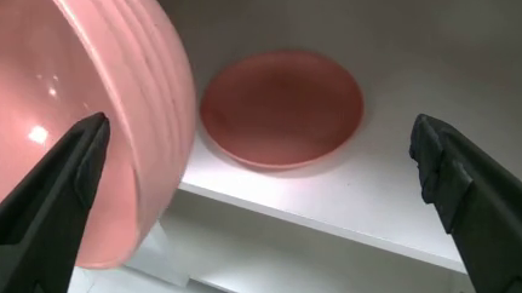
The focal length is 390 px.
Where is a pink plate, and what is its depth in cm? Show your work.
Location: (279, 110)
Endpoints: (204, 127), (361, 92)
Size in pixels = √((361 - 204)² + (127 - 92)²) = 161 px
Actual size ≈ 15.1 cm
Depth = focal length × actual size / size in pixels = 390 × 15.1 / 161 = 36.6 cm
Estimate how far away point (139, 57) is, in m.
0.13
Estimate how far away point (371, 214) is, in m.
0.31
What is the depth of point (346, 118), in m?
0.36
